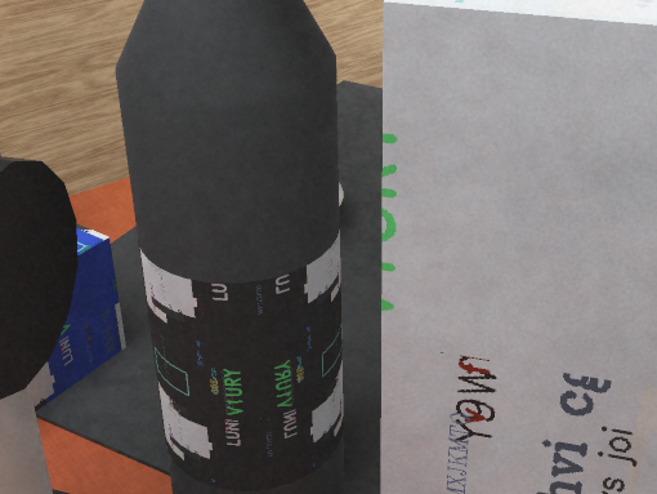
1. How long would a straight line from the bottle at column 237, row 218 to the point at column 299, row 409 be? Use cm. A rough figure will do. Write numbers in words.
eleven centimetres
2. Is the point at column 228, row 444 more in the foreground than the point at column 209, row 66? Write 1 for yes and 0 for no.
0
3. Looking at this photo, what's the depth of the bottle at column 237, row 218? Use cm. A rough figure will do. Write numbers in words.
thirty-nine centimetres
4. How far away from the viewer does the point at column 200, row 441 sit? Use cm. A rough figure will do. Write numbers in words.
forty-six centimetres
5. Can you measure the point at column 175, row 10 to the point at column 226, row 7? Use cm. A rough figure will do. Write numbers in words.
two centimetres
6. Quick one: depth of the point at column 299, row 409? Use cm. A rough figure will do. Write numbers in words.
forty-five centimetres
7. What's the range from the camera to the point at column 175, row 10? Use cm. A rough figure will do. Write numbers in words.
thirty-seven centimetres
